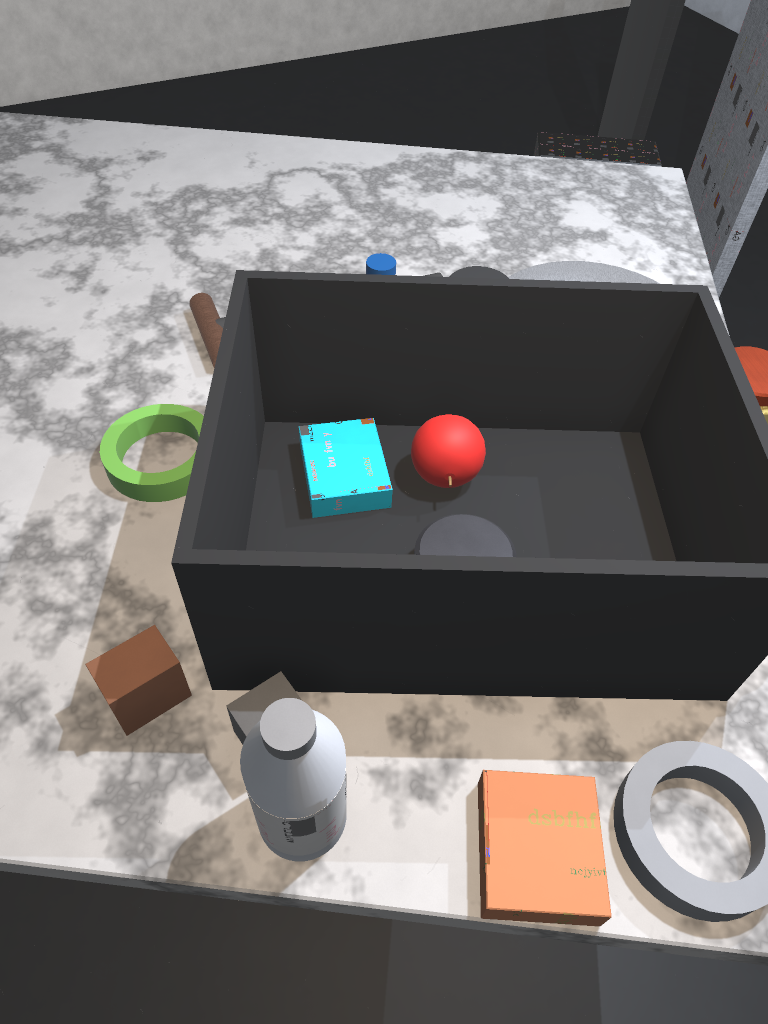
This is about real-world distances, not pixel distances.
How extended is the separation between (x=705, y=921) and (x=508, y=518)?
34.3cm

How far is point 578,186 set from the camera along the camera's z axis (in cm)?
108.4

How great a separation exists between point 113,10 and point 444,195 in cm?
257.5

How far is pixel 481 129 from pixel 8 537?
2817mm

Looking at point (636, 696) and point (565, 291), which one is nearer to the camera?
point (636, 696)

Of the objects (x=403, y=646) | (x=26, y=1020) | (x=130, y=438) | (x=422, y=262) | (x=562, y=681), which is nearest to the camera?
(x=403, y=646)

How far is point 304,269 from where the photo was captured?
0.94 m

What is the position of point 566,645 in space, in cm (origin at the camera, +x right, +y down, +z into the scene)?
(12.6, 9.2, 52.8)

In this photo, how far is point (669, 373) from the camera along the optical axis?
0.70 m

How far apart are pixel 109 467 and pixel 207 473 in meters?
0.24

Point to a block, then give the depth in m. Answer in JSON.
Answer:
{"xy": [140, 679], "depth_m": 0.531}

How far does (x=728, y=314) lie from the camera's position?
225.6 centimetres

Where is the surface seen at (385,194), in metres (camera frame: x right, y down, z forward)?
(0.002, -0.439, 1.054)

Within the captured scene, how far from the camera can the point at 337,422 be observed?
2.395 ft

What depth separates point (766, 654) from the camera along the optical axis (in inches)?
21.09

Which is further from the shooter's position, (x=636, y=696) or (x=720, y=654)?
(x=636, y=696)

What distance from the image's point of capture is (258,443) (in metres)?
0.72

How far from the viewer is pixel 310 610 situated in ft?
1.62
